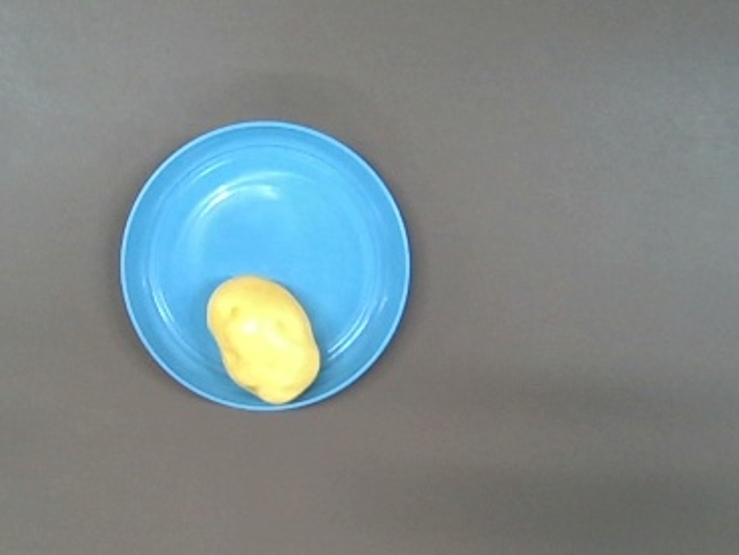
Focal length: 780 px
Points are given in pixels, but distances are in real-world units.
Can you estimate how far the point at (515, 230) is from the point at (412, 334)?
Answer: Somewhere around 10.3 cm.
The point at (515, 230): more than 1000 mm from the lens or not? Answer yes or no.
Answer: no
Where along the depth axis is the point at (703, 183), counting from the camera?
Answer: Around 57.9 cm.
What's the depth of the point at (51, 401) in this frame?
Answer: 55.1 cm from the camera.
